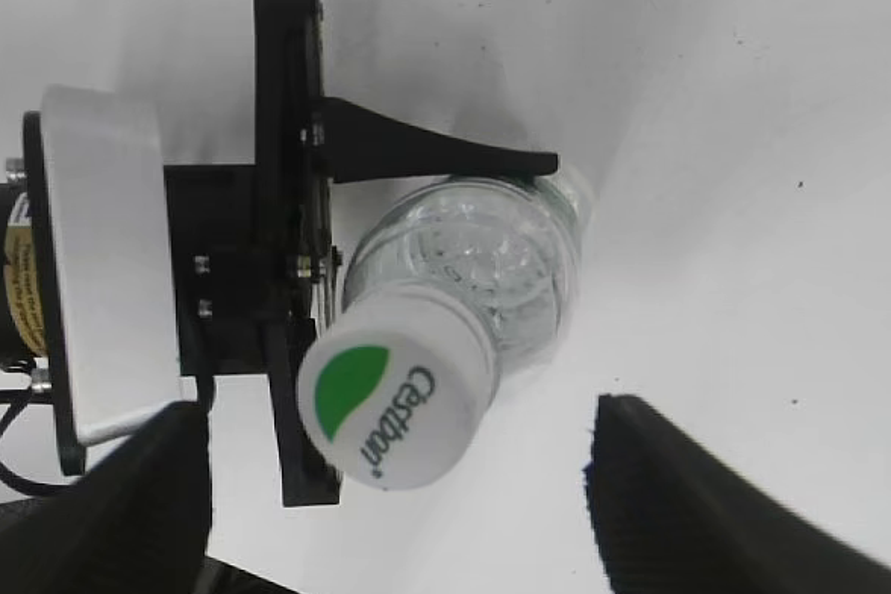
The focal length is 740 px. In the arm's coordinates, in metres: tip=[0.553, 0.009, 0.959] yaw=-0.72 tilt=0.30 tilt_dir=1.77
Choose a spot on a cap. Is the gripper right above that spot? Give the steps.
Cap: at (399, 391)
Spot straight below the gripper: (409, 440)
Gap right in the picture ≈ -0.002 m
Gap up in the picture ≈ 0.008 m
Picture right, in the arm's axes = (cos(yaw), sin(yaw)) = (cos(-0.72), sin(-0.72)) = (0.752, -0.659)
Picture up, in the arm's axes = (-sin(yaw), cos(yaw)) = (0.659, 0.752)
Move = gap right · picture right + gap up · picture up = -0.002 · (0.752, -0.659) + 0.008 · (0.659, 0.752) = (0.004, 0.007) m
Target = tip + move = (0.553, 0.009) + (0.004, 0.007) = (0.557, 0.016) m
Length of the move = √(0.004² + 0.007²) = 0.008 m
Lined up (within 0.02 m)? 0.008 < 0.02, so yes
